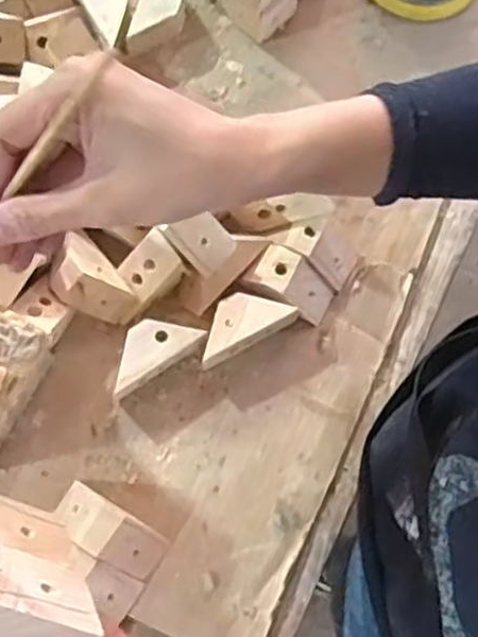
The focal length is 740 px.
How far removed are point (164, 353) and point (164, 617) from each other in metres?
0.193

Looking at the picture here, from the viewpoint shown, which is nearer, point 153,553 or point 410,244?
point 153,553

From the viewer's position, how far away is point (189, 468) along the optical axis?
0.569 metres

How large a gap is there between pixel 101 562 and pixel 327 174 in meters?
0.327

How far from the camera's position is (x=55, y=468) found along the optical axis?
0.565 meters

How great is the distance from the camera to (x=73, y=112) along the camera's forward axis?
1.031 feet

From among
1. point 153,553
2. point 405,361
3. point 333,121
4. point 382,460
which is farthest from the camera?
point 405,361

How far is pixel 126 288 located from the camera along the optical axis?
0.572 metres

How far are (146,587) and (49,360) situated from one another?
0.188 meters

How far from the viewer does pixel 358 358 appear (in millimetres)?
595

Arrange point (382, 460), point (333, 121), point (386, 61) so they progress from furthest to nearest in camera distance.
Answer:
point (386, 61) > point (382, 460) > point (333, 121)

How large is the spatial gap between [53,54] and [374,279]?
318 millimetres

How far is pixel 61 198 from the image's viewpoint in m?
0.325

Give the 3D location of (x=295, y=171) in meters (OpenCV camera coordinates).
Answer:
(0.026, -0.066, 0.334)

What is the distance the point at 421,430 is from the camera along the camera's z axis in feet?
1.466

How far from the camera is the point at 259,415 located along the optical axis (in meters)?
0.580

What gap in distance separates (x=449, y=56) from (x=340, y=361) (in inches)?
12.32

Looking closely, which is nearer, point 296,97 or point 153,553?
point 153,553

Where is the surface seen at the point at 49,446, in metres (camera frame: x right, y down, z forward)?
(-0.145, 0.098, 0.569)

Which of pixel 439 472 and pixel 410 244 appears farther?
pixel 410 244

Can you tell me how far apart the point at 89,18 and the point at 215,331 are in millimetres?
299

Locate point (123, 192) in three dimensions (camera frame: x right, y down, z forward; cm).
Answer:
(-5.0, -5.4, 32.1)

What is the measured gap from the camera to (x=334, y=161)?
0.339m
